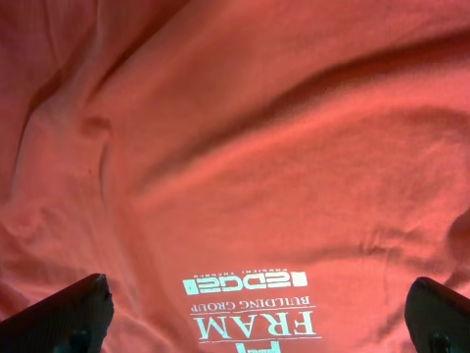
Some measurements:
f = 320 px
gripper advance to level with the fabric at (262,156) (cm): 12.5
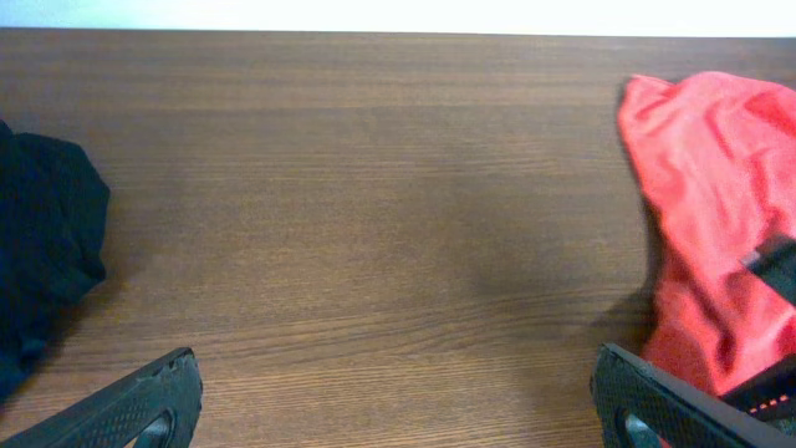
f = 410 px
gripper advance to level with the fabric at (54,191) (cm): 21.0
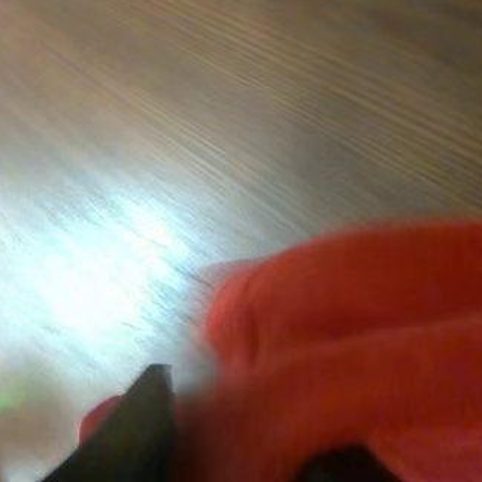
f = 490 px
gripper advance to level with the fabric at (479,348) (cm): 1.4
